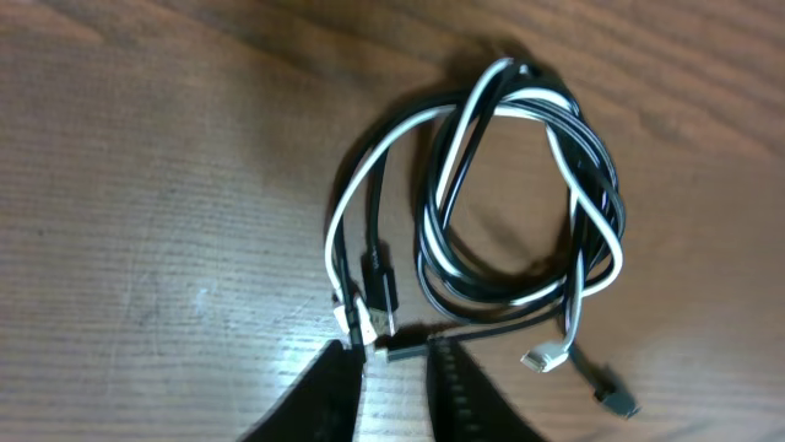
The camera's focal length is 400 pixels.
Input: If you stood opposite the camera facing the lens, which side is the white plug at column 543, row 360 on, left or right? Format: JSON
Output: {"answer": "left"}
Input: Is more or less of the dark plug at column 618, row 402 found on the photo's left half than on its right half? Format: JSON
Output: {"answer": "less"}
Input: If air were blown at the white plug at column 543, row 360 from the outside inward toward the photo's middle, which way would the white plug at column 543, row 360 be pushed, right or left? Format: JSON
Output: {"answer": "left"}
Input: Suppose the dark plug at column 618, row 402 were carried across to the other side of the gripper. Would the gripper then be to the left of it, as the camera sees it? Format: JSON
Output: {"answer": "no"}
